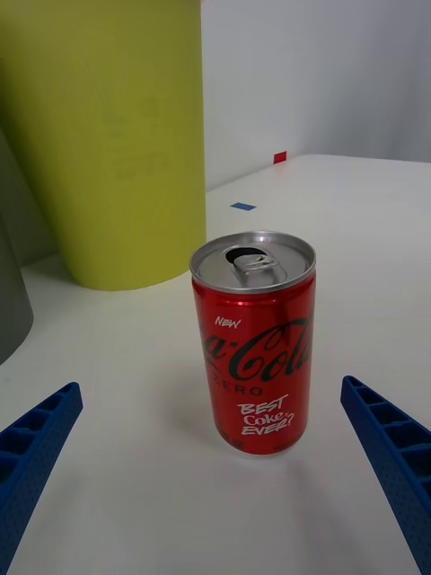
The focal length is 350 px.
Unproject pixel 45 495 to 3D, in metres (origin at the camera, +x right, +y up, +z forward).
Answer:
(-0.085, -0.103, 0.175)

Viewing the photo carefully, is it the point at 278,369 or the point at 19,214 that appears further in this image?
the point at 19,214

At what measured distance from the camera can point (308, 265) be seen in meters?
0.14

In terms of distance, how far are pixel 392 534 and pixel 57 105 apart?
314mm

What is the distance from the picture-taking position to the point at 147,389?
229mm

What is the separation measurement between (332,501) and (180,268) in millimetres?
245

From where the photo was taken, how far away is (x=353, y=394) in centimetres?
13.6

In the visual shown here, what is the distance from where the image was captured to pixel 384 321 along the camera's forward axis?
26.3cm

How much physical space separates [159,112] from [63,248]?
0.523 ft

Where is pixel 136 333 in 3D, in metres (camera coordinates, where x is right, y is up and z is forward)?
(-0.063, -0.035, 0.283)

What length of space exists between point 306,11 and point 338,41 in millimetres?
115

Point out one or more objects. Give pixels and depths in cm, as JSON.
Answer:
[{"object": "can", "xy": [254, 341], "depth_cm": 13.7}, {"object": "light green bin", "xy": [108, 144], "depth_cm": 26.6}]

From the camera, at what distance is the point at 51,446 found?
120 millimetres

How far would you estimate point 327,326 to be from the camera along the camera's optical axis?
0.869 ft

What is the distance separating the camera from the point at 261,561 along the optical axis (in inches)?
5.56

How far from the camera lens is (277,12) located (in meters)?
0.56

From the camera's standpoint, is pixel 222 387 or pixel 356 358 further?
pixel 356 358
